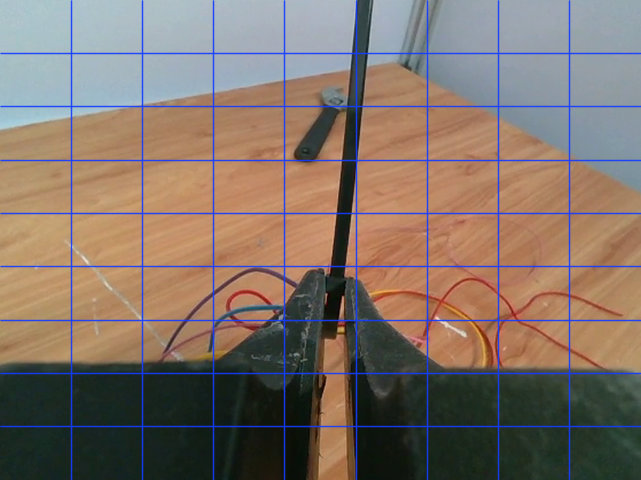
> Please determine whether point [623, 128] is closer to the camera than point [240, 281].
no
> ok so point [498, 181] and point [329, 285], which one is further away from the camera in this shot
point [498, 181]
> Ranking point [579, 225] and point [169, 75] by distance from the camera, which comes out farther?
point [169, 75]
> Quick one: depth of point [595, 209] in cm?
48.6
